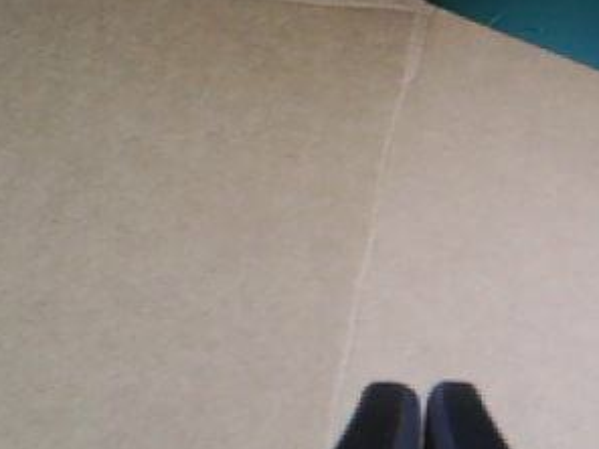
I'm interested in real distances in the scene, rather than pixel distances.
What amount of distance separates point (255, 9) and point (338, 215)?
0.082 m

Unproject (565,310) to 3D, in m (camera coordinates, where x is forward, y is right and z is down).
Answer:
(0.261, 0.071, 0.023)

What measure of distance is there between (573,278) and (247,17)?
133 millimetres

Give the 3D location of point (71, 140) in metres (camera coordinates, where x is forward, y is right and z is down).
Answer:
(0.302, -0.066, -0.025)

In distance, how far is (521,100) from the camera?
0.970 ft

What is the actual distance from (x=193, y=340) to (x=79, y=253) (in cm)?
4.2

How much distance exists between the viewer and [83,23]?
0.324 metres

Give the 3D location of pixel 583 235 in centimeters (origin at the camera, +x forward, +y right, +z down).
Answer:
(27.1, 7.9, 0.3)

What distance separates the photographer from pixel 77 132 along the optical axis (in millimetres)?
303

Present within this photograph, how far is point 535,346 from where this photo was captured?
0.256 m

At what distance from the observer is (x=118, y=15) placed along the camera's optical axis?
1.065ft

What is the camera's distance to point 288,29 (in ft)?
1.038

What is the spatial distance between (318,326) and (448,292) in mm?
36

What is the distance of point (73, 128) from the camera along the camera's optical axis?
304mm

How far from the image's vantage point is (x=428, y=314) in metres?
0.264

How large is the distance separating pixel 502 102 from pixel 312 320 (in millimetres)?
90

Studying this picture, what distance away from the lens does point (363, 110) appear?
0.299 meters
